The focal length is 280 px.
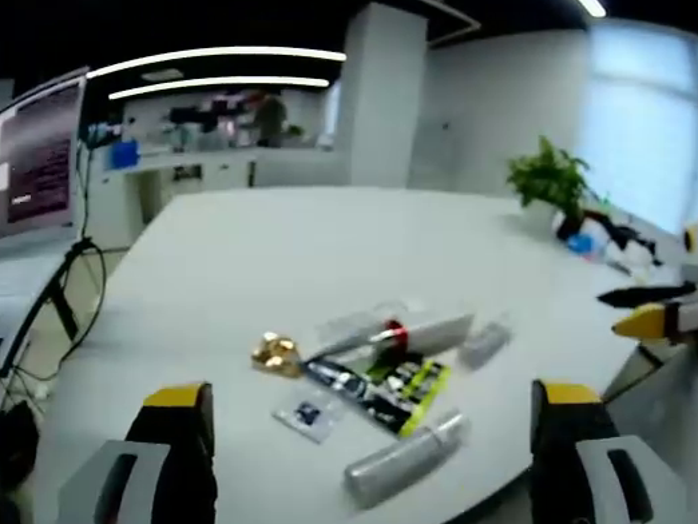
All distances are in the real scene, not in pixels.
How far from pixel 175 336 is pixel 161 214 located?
2.073ft

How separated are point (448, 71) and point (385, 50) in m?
0.989

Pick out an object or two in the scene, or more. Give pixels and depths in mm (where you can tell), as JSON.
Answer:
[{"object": "dark sachet", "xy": [380, 385], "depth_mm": 284}, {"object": "silver tube", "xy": [404, 460], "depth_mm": 182}, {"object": "potted plant", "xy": [554, 182], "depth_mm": 793}, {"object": "white tube", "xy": [423, 330], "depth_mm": 328}, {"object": "large white bench", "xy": [309, 269], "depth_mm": 521}, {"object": "monitor", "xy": [28, 155]}]

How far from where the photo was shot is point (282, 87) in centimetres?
475.7

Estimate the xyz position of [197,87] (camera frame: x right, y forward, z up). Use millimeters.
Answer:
(-2871, 3993, 3230)

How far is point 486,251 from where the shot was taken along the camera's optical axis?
0.682 m

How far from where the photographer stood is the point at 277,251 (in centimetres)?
57.3

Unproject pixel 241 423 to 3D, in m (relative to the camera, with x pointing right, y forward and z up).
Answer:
(-0.106, 0.228, -0.154)

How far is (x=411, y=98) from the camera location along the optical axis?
103.21 inches

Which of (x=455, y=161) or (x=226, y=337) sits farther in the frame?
(x=455, y=161)

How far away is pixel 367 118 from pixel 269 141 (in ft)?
5.102

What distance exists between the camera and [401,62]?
238.2cm

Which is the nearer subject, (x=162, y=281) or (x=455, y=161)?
(x=162, y=281)

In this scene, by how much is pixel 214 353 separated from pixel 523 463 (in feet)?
1.194

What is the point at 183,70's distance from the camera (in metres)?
3.701

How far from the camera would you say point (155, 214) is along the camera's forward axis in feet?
8.119

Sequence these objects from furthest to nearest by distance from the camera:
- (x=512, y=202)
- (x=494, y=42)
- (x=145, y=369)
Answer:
(x=494, y=42), (x=512, y=202), (x=145, y=369)

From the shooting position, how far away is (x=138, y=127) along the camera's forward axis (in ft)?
12.680
